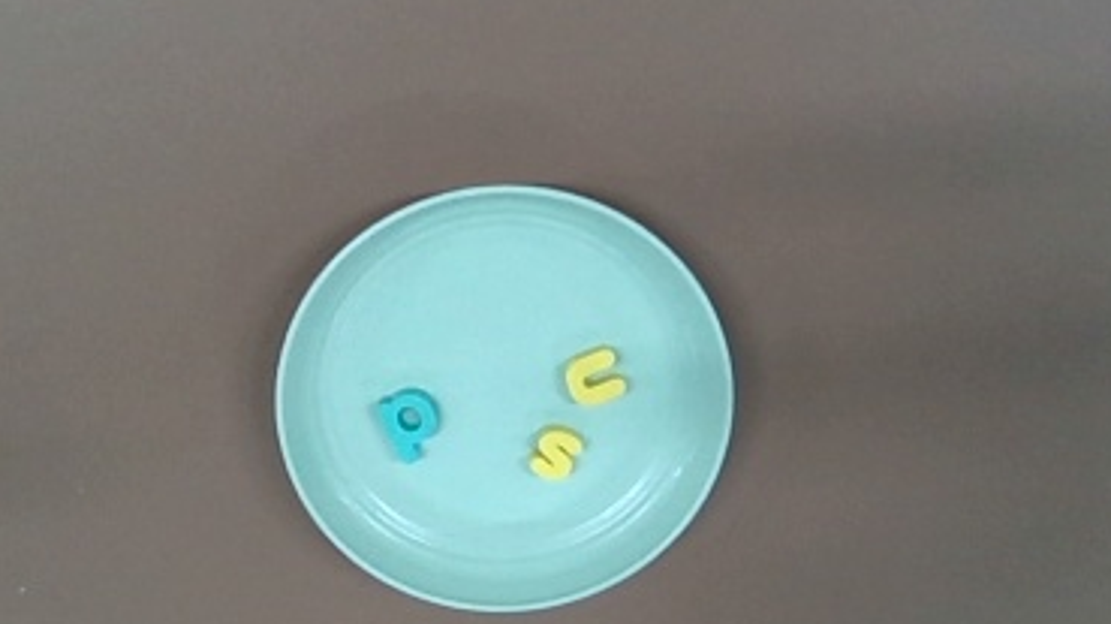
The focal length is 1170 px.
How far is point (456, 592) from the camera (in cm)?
53.8
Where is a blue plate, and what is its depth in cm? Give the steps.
Pixel: (468, 296)
Edges: (278, 399), (733, 399)
Apparent size = 733 - 278 = 455 px
Real size ≈ 19.6 cm
Depth = focal length · real size / apparent size = 1170 · 19.6 / 455 = 50.4 cm
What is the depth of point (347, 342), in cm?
51.2
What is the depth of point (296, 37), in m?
0.473
